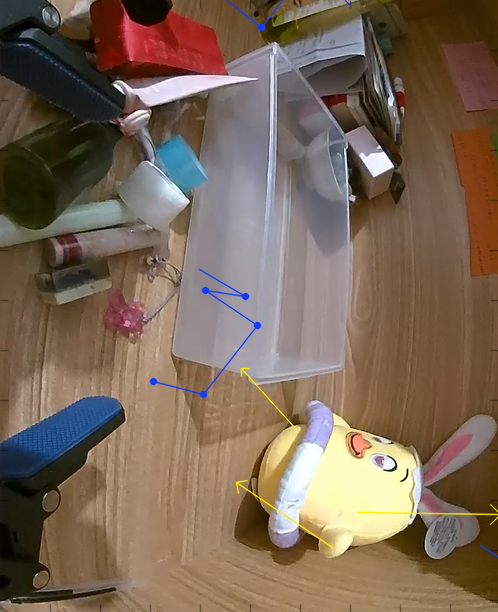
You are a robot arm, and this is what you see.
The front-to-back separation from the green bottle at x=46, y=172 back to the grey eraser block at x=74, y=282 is 44 millimeters.
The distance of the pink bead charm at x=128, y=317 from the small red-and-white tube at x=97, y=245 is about 50 millimeters.
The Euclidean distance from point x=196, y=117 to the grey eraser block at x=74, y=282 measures 183 millimeters.
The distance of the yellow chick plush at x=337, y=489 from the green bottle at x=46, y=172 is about 312 millimeters.
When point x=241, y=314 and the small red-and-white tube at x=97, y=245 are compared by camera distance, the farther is point x=241, y=314.
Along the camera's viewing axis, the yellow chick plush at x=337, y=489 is 258 millimeters out.
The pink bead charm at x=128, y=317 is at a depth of 193 millimeters.
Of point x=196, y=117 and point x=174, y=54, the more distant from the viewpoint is point x=196, y=117.
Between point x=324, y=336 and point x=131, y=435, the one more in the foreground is point x=131, y=435.
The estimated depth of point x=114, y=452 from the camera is 190 millimeters.
